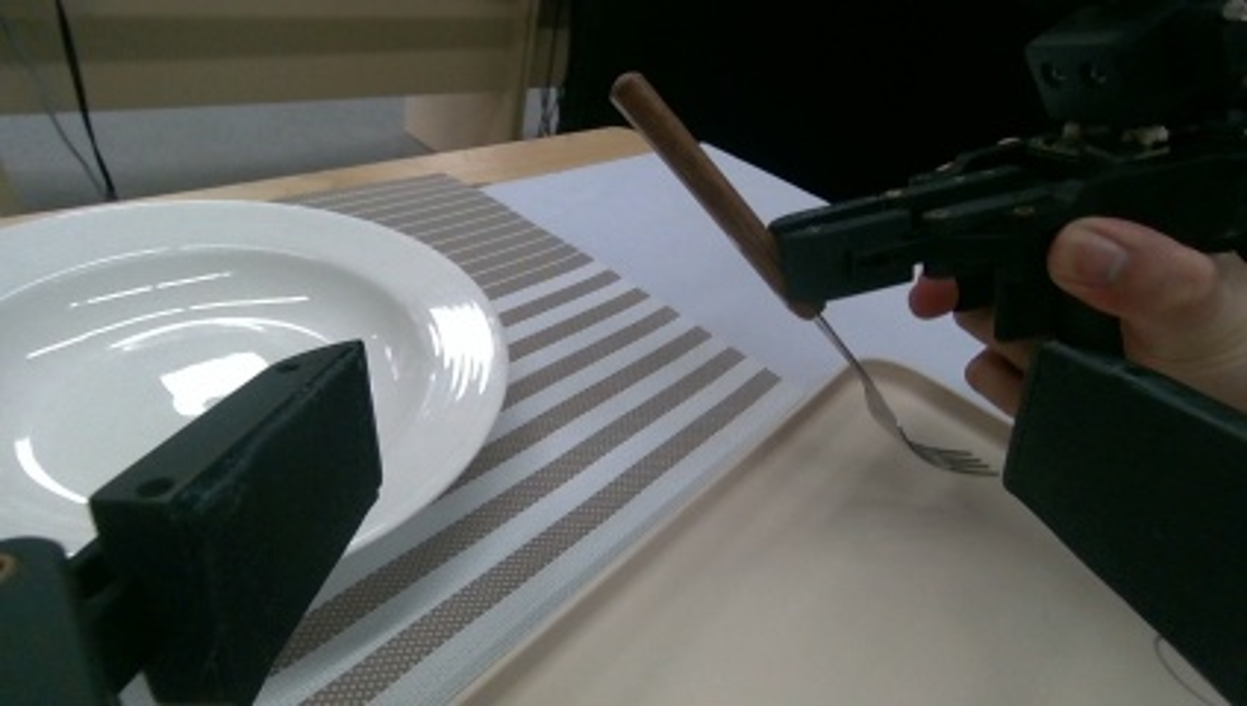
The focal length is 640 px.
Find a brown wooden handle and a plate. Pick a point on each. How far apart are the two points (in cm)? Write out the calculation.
Brown wooden handle: at (633, 95), depth ~ 18.1 cm
Plate: at (166, 295), depth ~ 26.5 cm
Difference in the image plane ~ 20.0 cm
Depth difference = 26.5 - 18.1 = 8.4 cm
Distance = sqrt(difference in the image plane**2 + depth difference**2) = sqrt(20.0**2 + 8.4**2) = 21.7 cm
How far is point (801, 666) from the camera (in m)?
0.21
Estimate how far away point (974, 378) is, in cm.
25.5
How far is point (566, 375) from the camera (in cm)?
30.4
